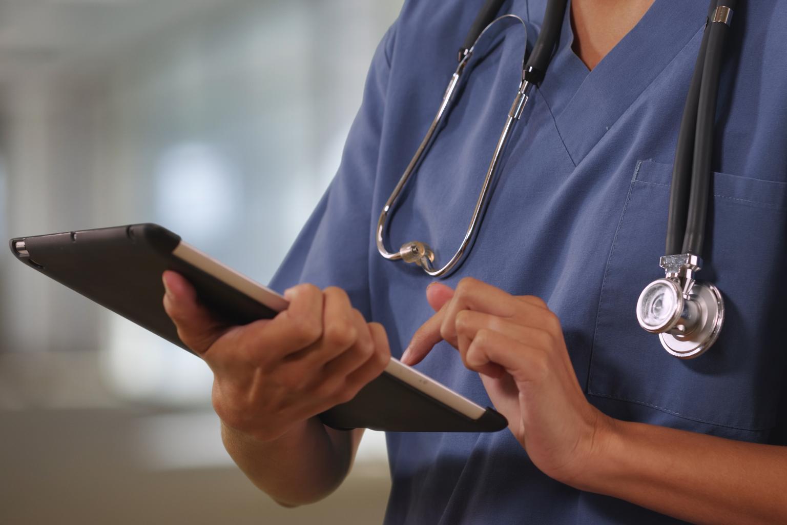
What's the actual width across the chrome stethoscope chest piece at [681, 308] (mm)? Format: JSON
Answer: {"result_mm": 45}
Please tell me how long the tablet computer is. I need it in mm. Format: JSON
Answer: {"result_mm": 249}
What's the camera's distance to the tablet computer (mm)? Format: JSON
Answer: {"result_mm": 452}
